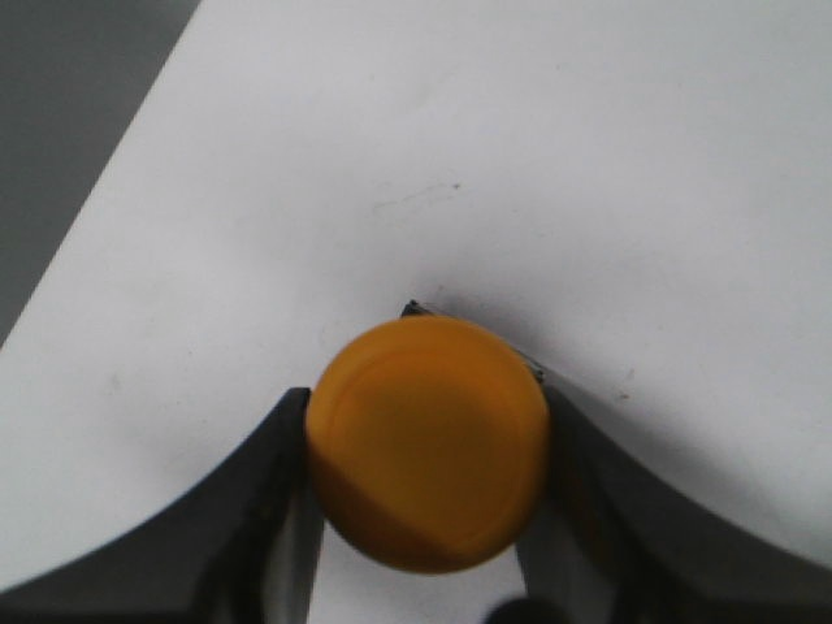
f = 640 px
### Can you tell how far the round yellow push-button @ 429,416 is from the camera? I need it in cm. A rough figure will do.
around 10 centimetres

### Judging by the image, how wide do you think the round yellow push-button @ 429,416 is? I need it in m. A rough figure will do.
around 0.04 metres

